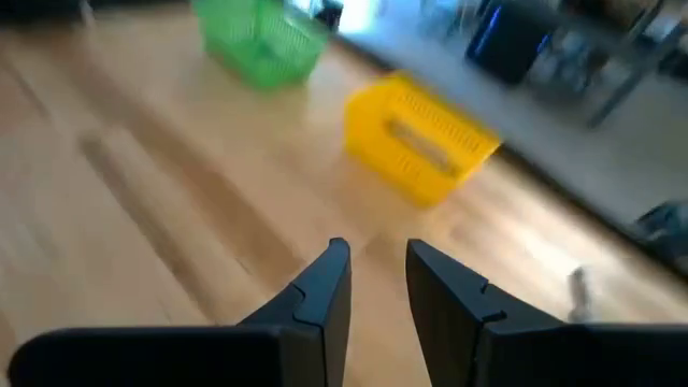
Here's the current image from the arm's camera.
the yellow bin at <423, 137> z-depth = 44 cm.
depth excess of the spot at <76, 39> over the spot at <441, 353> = 34 cm.
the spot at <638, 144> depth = 268 cm.
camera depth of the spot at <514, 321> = 6 cm.
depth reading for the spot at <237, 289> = 27 cm.
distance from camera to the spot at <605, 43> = 247 cm.
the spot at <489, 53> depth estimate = 278 cm.
